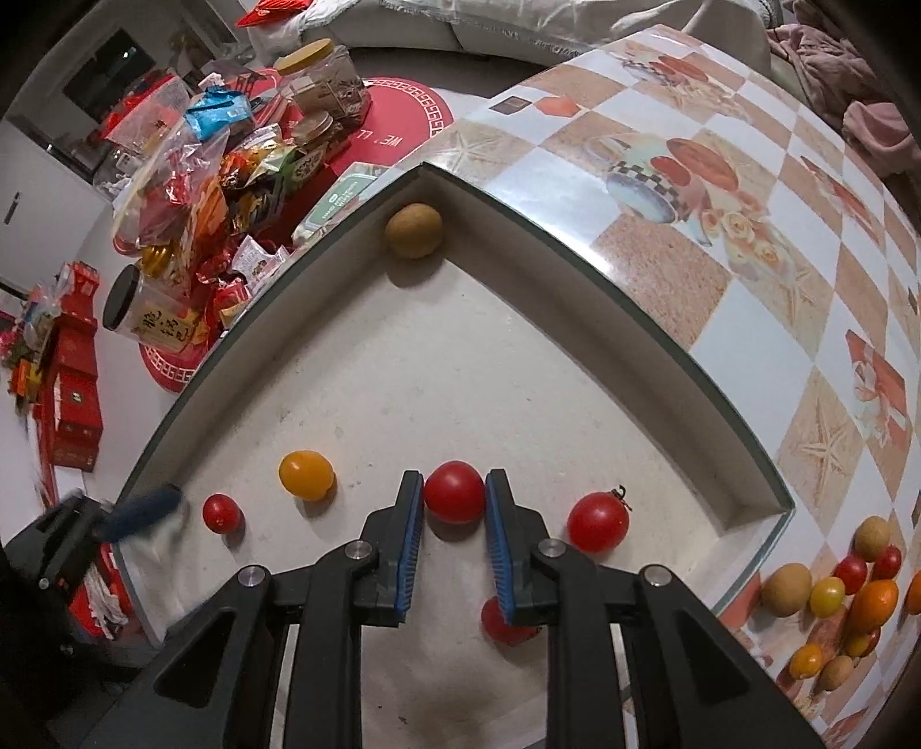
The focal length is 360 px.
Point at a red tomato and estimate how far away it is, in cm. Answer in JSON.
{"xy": [453, 491], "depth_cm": 11.0}
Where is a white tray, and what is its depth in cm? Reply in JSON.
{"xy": [576, 277], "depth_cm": 11.8}
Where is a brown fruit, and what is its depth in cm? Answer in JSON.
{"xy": [413, 229], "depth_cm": 14.1}
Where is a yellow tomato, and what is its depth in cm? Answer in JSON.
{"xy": [307, 474], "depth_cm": 12.6}
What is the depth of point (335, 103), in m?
0.431
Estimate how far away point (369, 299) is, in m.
0.161
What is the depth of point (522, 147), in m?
0.170
